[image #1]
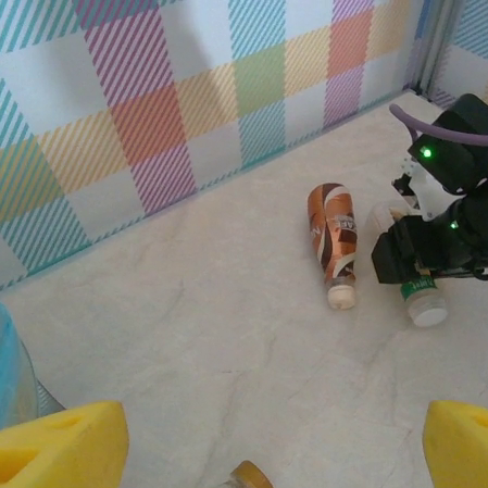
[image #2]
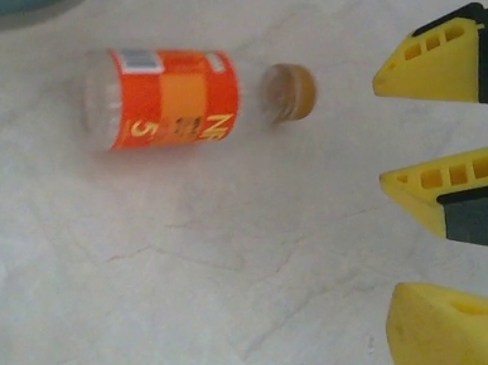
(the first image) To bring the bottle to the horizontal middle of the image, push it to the left.
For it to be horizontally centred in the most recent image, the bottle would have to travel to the right.
